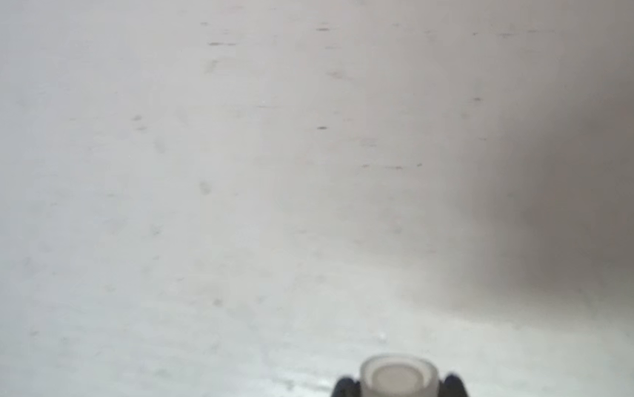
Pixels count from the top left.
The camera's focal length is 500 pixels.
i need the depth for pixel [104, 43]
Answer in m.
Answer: 0.182 metres or so.
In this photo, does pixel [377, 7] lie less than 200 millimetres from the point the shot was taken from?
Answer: Yep
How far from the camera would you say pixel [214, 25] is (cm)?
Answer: Approximately 16.1 centimetres.
